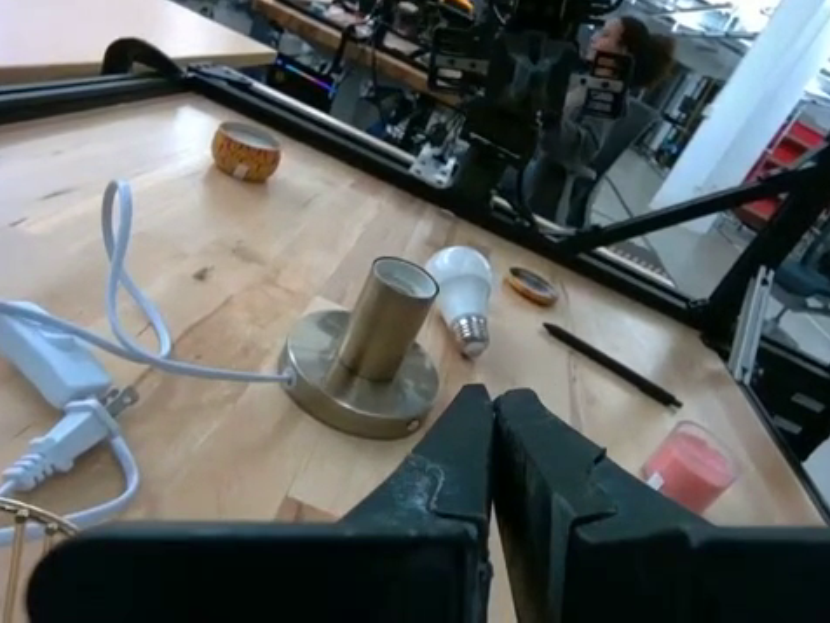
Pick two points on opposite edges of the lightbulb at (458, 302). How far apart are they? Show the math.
Real span ≈ 4.3 cm
Opposite edges: (439, 309), (489, 293)
Span in the image = √((489 - 439)² + (309 - 293)²) = 52 px
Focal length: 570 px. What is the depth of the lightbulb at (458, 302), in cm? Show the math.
Depth = focal length · real span / span in the image = 570 · 4.3 / 52 = 47.1 cm
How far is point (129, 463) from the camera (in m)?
0.235
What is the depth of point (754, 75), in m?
3.809
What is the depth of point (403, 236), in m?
0.581
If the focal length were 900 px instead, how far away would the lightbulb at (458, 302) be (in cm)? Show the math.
Depth = focal length · real span / span in the image = 900 · 4.3 / 52 = 74.4 cm
